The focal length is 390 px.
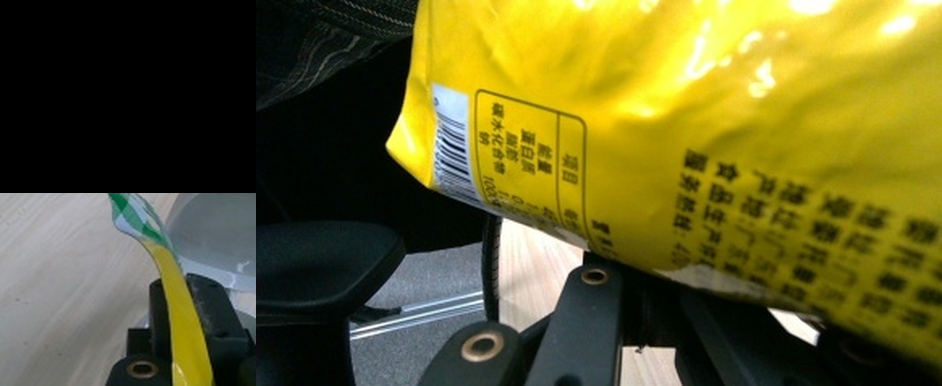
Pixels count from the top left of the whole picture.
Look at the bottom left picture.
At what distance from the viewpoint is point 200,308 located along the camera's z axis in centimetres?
9.6

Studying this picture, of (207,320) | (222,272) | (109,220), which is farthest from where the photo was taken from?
(109,220)

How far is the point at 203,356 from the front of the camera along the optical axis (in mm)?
81

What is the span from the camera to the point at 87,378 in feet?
0.892

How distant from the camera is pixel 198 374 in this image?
7.8cm

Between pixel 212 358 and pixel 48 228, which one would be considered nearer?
pixel 212 358

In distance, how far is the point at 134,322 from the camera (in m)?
0.290

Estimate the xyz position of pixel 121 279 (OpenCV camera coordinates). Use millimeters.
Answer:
(-4, -8, 299)

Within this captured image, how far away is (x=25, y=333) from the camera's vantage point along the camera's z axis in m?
0.275

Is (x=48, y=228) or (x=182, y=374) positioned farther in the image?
(x=48, y=228)

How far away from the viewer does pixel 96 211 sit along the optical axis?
12.38 inches

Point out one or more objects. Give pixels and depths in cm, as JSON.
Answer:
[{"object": "thin yellow strip", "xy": [191, 363], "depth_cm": 7.9}]

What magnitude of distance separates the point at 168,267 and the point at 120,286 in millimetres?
193

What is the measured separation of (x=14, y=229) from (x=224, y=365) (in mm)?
249

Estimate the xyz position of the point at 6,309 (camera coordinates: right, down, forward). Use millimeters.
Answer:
(-86, 14, 278)

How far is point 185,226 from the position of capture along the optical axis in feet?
0.535

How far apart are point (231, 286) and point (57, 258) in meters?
0.149
